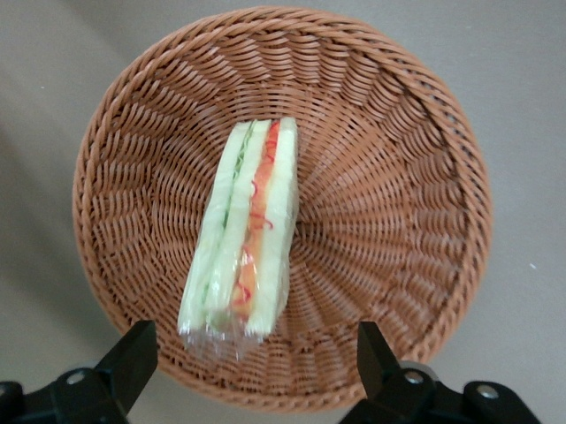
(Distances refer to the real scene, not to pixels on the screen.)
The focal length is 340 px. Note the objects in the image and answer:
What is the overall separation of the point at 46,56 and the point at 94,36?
4.5 centimetres

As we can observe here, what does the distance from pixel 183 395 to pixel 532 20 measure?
1.435 ft

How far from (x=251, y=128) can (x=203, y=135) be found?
5.5 centimetres

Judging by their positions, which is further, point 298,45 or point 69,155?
point 69,155

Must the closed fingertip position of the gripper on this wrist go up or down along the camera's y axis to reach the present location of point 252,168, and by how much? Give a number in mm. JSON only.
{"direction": "up", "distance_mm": 83}

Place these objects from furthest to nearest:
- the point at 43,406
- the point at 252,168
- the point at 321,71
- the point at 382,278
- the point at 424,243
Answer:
the point at 382,278, the point at 424,243, the point at 321,71, the point at 252,168, the point at 43,406

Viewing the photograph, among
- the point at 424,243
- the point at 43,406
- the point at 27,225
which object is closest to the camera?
the point at 43,406

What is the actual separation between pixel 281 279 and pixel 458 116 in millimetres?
145

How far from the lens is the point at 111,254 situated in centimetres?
27.0

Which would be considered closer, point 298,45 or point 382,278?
point 298,45

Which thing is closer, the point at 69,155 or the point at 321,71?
the point at 321,71

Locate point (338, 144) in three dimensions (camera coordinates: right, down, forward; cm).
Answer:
(4.0, -5.5, 26.2)

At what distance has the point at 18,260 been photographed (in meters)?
0.328

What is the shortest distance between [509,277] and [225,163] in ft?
0.825

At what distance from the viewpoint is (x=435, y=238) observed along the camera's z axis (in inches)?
9.87

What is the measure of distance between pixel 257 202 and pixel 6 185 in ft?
0.862

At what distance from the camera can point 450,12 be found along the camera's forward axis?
0.244 m

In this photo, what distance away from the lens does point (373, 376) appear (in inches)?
4.75

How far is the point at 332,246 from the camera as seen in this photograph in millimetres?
282

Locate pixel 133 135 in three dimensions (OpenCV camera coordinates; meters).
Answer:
(-0.113, -0.060, 0.252)

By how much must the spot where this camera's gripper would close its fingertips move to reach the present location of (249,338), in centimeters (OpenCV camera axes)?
(-0.6, 1.0, 1.2)

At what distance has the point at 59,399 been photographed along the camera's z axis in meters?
0.095

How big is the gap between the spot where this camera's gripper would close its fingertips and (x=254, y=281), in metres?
0.026

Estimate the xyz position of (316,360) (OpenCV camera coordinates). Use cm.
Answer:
(2.6, 12.1, 28.8)

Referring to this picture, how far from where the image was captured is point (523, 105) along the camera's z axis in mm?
254

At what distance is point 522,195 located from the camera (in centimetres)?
27.0

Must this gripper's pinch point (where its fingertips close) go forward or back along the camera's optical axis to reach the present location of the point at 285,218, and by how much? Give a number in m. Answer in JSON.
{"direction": "forward", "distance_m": 0.038}
